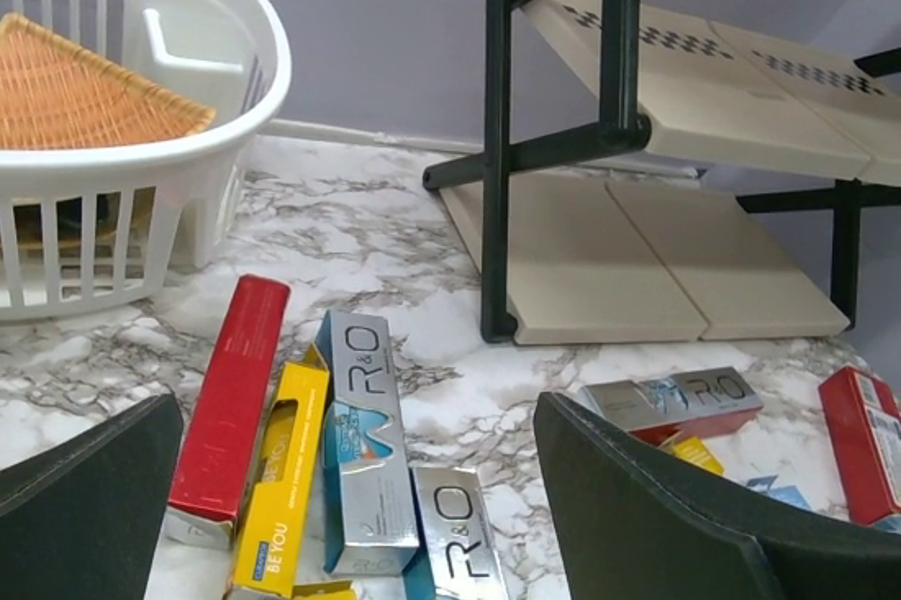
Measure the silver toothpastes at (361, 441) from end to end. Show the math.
Real size ≈ 18.9 cm
Edges: (349, 314), (374, 576)
Size in pixels = √((374 − 349)² + (576 − 314)²) = 263 px
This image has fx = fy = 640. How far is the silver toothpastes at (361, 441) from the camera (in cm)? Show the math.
Distance from the camera = focal length × real size ÷ size in pixels = 640 × 18.9 ÷ 263 = 46.0 cm
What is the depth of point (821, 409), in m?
0.67
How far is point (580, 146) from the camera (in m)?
0.46
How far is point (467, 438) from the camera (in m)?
0.50
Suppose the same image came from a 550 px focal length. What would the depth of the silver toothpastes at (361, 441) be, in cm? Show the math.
Distance from the camera = focal length × real size ÷ size in pixels = 550 × 18.9 ÷ 263 = 39.5 cm
